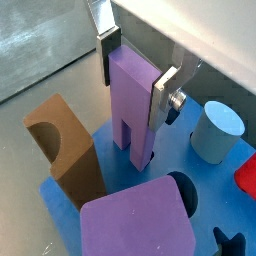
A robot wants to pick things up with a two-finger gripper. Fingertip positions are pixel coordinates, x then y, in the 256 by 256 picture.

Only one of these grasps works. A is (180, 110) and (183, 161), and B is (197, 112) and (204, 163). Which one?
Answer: B

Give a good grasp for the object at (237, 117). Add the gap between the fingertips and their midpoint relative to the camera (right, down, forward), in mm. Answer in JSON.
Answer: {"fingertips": [[196, 111], [227, 171]], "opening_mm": 68, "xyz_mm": [106, 10, 192]}

